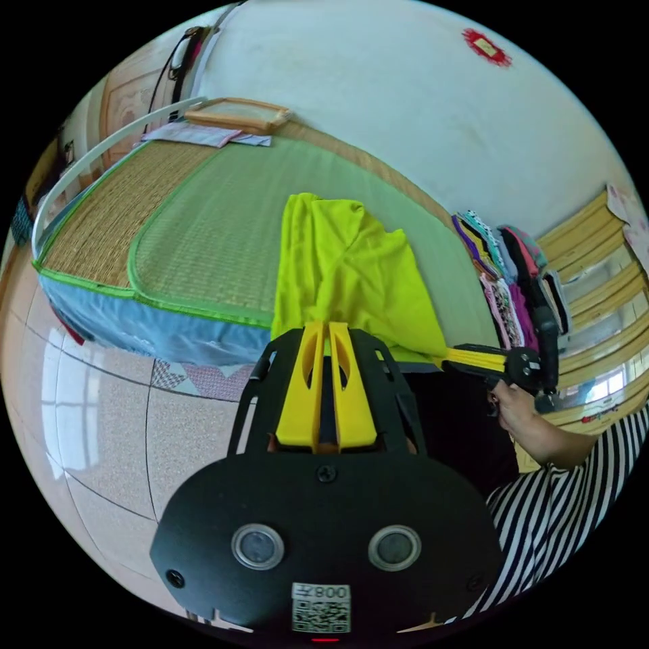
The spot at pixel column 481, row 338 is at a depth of 0.606 m.
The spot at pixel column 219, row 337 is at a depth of 0.278 m.
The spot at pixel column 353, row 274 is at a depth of 0.354 m.
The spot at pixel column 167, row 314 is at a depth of 0.226 m.
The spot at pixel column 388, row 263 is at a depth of 0.428 m.
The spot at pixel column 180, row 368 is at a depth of 0.677 m.
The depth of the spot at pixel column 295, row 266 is 0.323 m.
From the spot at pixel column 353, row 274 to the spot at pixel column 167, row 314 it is 0.332 m.
